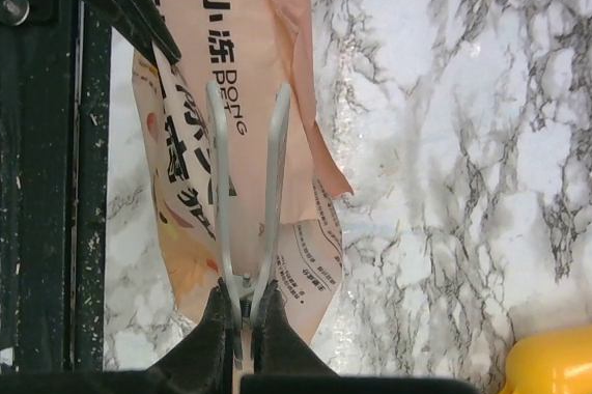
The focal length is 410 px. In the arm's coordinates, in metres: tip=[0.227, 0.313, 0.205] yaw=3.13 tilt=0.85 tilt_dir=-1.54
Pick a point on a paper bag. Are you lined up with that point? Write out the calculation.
Paper bag: at (246, 41)
Going straight down, the gripper lands at: (272, 261)
Gap right in the image ≈ -0.006 m
Gap up in the image ≈ 0.116 m
Image right, in the arm's axes = (cos(yaw), sin(yaw)) = (cos(3.13), sin(3.13)) = (-1.000, 0.012)
Image up, in the arm's axes = (-sin(yaw), cos(yaw)) = (-0.012, -1.000)
Move = gap right × image right + gap up × image up = -0.006 × (-1.000, 0.012) + 0.116 × (-0.012, -1.000) = (0.005, -0.116) m
Target = tip + move = (0.227, 0.313) + (0.005, -0.116) = (0.232, 0.197) m
Distance to move = √(0.005² + (-0.116)²) = 0.116 m
Lined up (within 0.02 m)? 0.116 ≥ 0.02, so no
